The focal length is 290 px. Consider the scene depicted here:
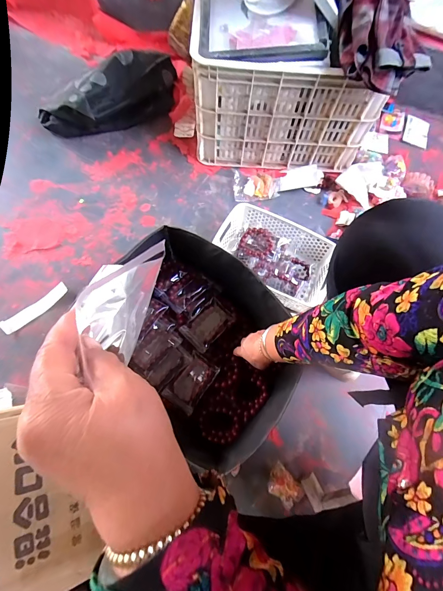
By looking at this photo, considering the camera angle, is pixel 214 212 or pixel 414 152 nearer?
pixel 214 212

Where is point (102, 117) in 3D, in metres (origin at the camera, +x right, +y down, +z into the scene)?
(-0.377, -0.567, 0.923)

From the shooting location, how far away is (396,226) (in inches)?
13.46

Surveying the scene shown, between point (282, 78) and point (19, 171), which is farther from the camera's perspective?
point (19, 171)

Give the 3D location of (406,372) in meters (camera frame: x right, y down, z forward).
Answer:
(0.192, 0.080, 0.301)

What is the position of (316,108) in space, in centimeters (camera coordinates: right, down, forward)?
(24.6, -48.5, 75.2)

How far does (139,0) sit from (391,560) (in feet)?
5.36

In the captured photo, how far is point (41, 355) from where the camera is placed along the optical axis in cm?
15.6

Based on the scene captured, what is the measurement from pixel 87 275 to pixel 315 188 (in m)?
0.72

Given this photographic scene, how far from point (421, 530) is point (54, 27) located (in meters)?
1.90

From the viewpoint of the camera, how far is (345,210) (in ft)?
2.90

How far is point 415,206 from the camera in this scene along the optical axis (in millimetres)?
324

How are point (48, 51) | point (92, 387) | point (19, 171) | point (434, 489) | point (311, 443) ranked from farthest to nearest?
point (48, 51)
point (19, 171)
point (311, 443)
point (434, 489)
point (92, 387)

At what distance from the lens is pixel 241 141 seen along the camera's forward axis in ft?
2.81

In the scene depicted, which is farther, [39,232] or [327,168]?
[327,168]

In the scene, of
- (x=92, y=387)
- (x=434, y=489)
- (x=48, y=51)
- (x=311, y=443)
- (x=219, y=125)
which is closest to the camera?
(x=92, y=387)

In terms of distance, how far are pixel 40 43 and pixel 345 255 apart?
151.8 cm

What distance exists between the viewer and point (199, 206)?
0.88 meters

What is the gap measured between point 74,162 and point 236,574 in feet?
3.55

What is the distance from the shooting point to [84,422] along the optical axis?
0.14 m

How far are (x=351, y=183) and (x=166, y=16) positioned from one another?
1.01 metres

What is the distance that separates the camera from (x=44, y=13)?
4.131 feet

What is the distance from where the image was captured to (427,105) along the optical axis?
39.59 inches
